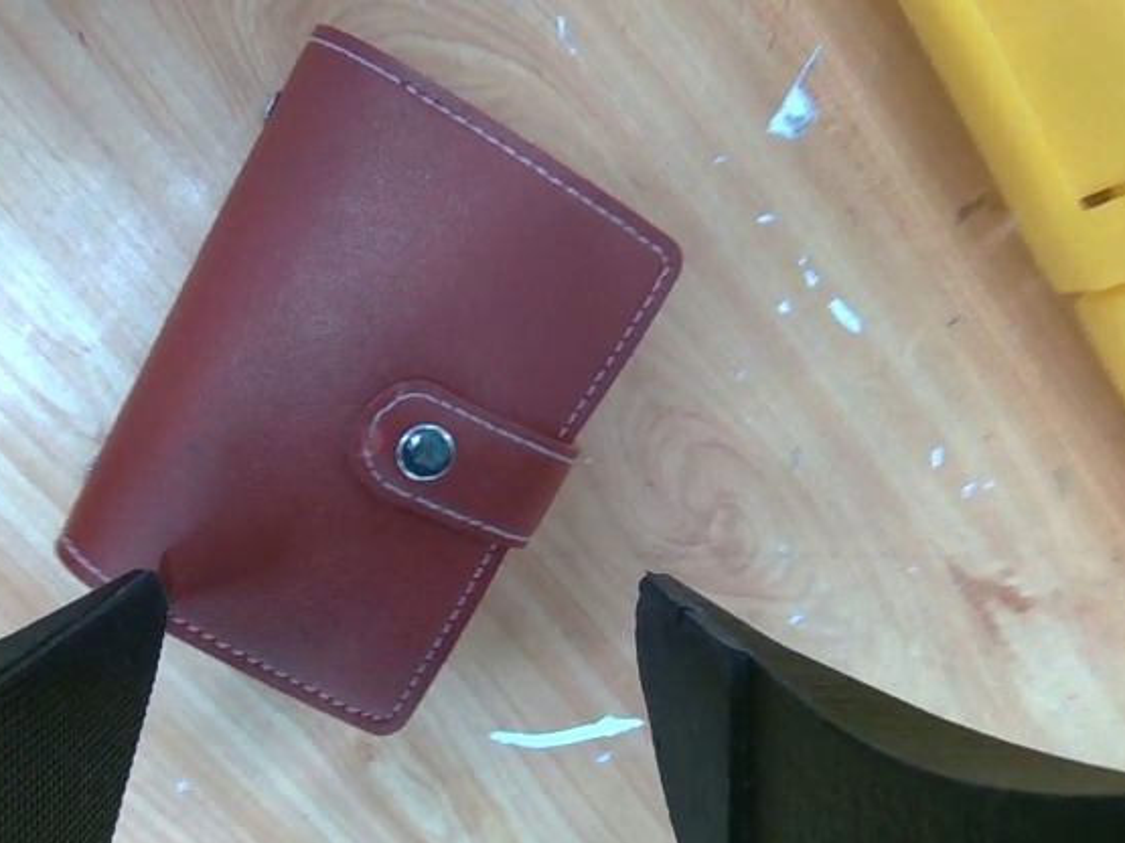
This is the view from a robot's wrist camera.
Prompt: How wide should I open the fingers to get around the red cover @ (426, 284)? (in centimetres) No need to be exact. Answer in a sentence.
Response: From the image, the width of the red cover @ (426, 284) is estimated at 7 cm.

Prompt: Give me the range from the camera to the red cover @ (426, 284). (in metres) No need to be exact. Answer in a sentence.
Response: The z-distance from the camera to the red cover @ (426, 284) is 0.14 m.

